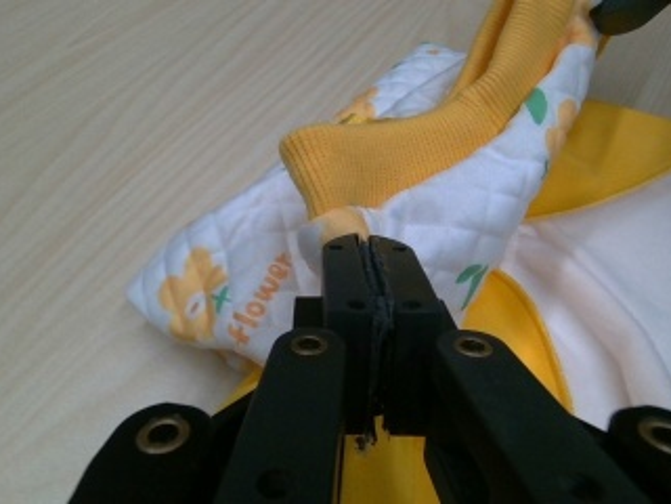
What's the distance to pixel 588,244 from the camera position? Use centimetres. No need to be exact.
20 centimetres
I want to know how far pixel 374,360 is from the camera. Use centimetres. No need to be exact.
8 centimetres
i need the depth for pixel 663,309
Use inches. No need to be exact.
7 inches
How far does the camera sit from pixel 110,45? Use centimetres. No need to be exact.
27 centimetres
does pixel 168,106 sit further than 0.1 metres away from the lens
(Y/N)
Y
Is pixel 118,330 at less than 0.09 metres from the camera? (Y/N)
N
